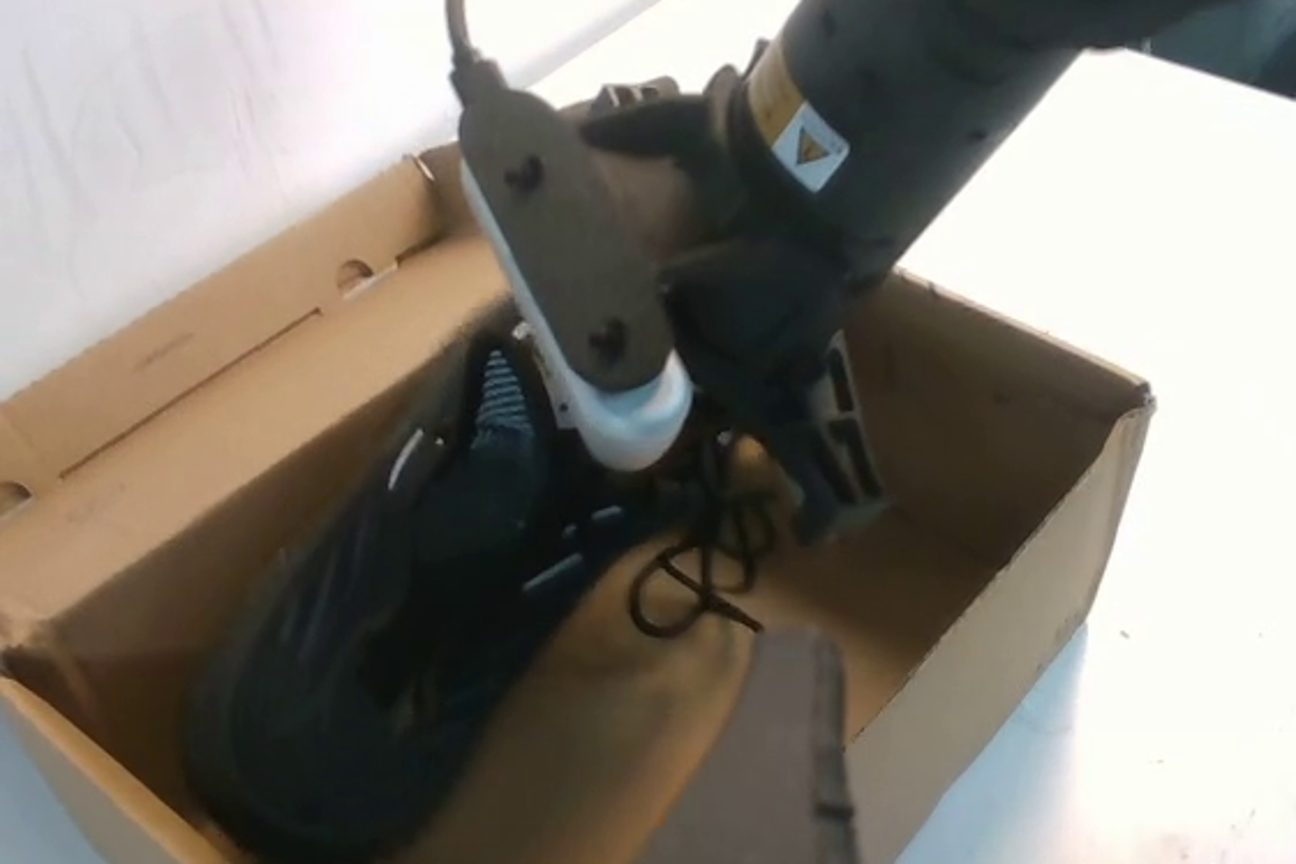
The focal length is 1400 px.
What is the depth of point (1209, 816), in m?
0.497
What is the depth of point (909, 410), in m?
0.557
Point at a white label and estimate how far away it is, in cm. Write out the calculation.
Position in the image: (809, 146)
Edges: (785, 125), (833, 172)
Size in pixels = sqrt((833 - 785)^2 + (172 - 125)^2) = 67 px
Physical size: about 1.5 cm
Depth = focal length * physical size / size in pixels = 1400 * 1.5 / 67 = 31.3 cm
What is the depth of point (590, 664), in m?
0.553
